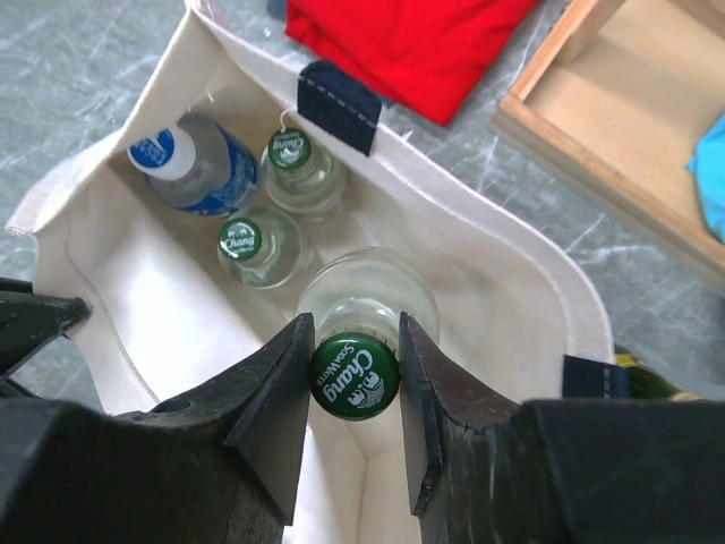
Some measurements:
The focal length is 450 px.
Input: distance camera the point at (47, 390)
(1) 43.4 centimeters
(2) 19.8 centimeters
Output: 1
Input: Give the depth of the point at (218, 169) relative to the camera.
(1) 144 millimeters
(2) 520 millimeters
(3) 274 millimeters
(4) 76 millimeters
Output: 3
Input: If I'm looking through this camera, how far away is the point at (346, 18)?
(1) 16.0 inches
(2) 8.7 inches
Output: 1
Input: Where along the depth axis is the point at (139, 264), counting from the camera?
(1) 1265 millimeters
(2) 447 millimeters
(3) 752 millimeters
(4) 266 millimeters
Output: 4
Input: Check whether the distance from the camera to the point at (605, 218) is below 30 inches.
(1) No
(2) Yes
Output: 2
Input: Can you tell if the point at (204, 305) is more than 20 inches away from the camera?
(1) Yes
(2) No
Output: 2
